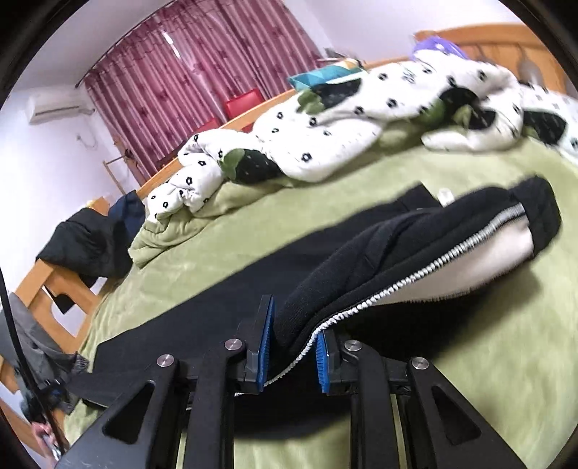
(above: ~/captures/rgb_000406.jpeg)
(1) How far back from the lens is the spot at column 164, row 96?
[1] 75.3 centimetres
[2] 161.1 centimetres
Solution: 2
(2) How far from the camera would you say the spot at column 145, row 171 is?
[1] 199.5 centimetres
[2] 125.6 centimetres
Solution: 1
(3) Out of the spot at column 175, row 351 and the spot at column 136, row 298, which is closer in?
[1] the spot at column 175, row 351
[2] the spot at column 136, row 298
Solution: 1
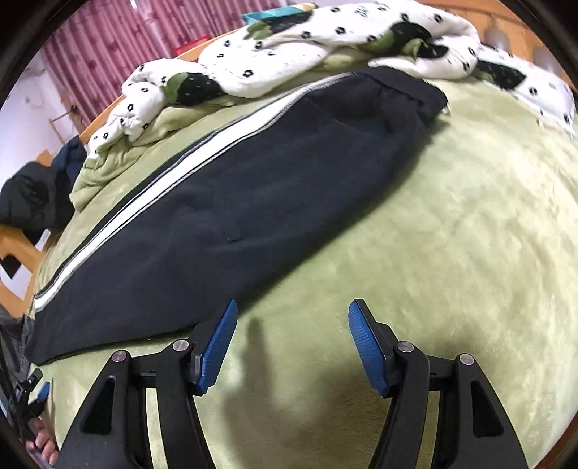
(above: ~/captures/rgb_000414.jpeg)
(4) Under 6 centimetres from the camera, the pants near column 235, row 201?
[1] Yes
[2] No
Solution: 2
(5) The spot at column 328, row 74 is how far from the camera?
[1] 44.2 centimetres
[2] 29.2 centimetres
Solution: 1
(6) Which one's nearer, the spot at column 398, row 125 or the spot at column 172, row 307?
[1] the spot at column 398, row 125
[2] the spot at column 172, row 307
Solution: 2
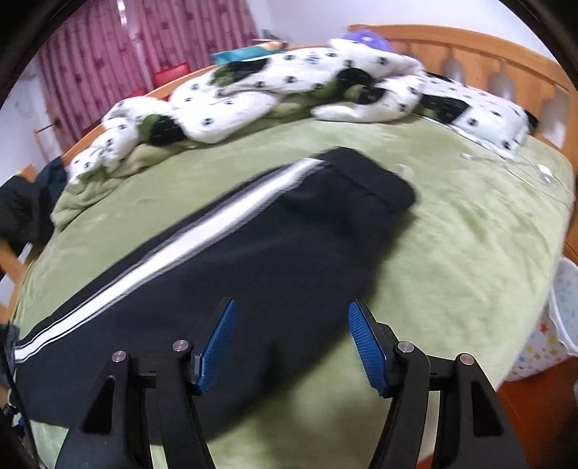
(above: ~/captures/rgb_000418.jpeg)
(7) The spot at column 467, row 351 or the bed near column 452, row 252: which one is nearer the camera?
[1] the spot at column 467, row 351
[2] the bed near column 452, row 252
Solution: 1
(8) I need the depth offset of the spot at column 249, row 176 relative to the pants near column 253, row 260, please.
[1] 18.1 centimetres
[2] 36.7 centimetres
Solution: 1
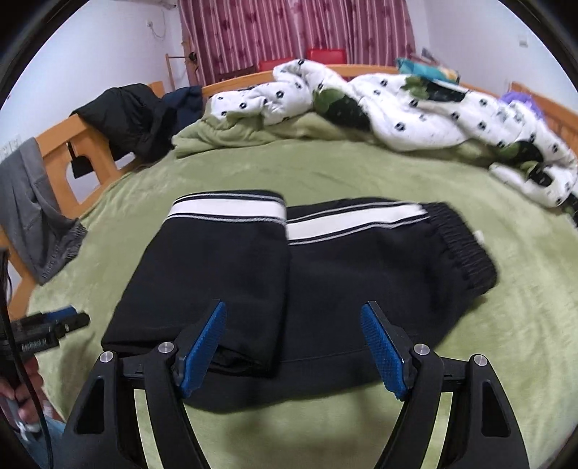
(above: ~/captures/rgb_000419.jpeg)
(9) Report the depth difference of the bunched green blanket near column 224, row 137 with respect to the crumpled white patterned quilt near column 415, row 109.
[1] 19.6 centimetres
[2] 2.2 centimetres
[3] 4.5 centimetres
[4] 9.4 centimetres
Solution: 1
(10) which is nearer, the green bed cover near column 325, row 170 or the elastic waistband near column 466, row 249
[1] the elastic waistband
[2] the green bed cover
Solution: 1
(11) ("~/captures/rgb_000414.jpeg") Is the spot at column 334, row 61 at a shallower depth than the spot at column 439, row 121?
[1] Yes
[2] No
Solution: 2
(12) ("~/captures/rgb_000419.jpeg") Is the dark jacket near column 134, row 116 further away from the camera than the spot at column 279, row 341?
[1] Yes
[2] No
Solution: 1
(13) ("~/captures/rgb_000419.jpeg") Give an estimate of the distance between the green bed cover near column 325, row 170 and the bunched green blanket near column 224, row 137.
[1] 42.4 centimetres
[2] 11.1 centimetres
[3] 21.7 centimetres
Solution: 1
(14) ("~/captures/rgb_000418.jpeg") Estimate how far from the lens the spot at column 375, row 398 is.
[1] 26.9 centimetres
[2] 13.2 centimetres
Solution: 2
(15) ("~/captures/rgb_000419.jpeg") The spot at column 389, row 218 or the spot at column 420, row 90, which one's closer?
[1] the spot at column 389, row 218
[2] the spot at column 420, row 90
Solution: 1
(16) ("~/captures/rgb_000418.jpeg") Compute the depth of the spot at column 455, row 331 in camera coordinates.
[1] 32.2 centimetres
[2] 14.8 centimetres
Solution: 2
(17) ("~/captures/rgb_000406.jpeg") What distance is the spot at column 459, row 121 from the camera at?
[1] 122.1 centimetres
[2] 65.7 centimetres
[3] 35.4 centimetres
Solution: 3
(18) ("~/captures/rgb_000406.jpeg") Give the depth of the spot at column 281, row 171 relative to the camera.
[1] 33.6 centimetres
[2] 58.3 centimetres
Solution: 2
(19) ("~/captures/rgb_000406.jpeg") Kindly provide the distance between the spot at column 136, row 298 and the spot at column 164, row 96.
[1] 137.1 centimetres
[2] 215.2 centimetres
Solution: 2
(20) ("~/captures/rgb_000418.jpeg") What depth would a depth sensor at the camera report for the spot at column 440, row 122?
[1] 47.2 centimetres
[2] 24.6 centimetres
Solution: 1
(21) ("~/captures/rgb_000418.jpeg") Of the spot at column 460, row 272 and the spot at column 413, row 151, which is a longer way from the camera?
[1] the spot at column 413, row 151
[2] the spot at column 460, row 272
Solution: 1
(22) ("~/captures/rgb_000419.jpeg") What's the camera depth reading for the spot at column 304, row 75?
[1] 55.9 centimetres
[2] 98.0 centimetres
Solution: 1
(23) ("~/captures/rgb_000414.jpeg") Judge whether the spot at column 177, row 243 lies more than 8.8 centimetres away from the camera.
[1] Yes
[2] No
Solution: 1
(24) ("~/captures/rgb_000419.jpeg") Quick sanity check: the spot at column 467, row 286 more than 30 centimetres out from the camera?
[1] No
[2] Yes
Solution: 1
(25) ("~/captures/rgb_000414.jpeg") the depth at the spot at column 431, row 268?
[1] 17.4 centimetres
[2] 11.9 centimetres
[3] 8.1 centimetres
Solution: 2
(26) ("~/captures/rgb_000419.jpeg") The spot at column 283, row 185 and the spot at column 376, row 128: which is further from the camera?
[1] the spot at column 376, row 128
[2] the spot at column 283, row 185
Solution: 1
